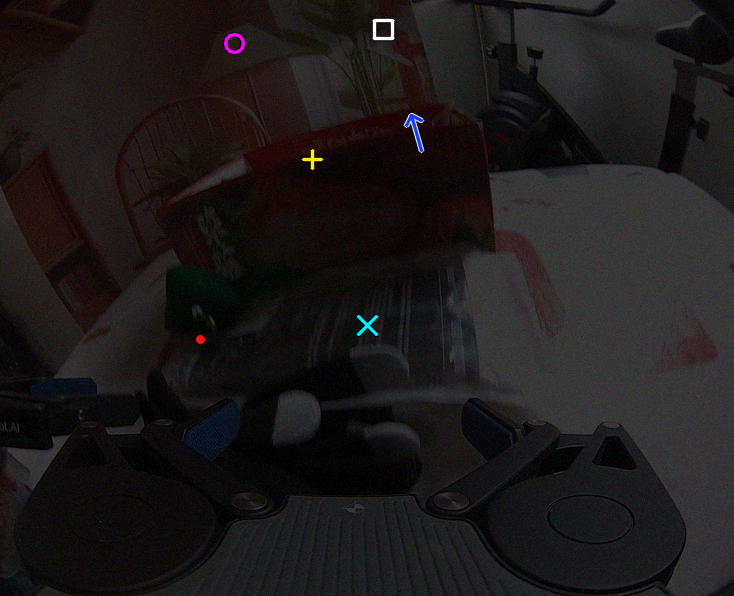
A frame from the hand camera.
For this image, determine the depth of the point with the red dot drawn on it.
26.6 cm
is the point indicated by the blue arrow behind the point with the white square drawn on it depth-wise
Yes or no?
no
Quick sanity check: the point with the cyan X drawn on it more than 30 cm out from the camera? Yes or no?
no
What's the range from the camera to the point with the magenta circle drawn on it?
58.9 cm
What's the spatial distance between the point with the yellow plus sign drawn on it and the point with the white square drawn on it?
79.3 cm
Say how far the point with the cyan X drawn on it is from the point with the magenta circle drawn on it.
82.7 cm
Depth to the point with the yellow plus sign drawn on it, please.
24.3 cm
